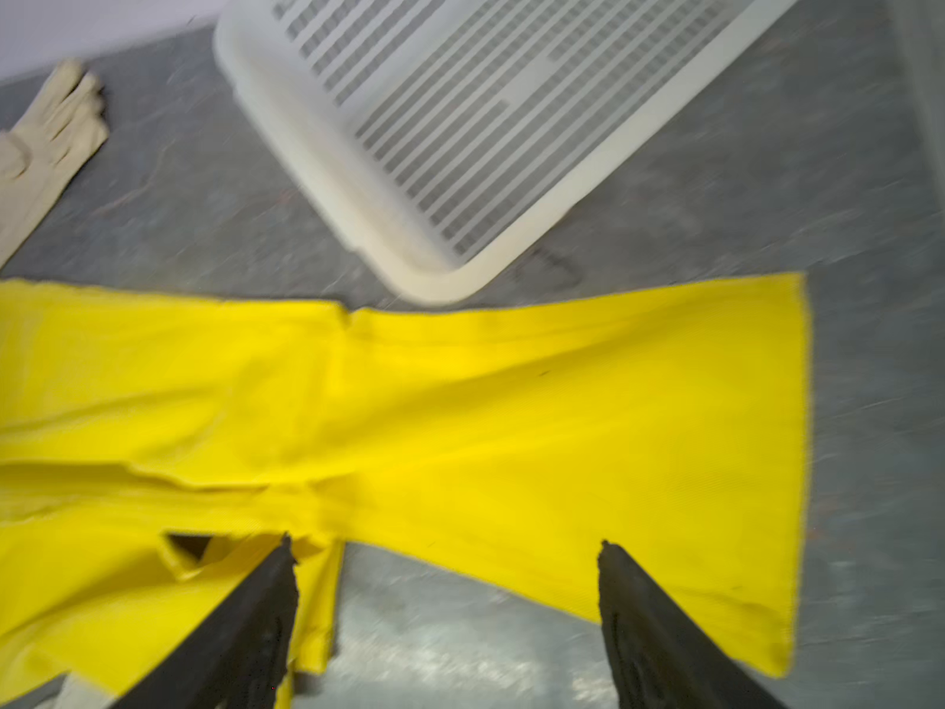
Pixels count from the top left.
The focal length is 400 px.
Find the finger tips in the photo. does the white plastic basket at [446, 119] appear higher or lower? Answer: higher
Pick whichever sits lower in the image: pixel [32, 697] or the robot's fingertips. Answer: pixel [32, 697]
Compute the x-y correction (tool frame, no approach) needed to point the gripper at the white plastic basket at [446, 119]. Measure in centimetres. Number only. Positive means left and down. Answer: 0, -10
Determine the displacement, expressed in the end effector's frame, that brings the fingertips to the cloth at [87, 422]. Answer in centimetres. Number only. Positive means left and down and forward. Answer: 31, 12, 22
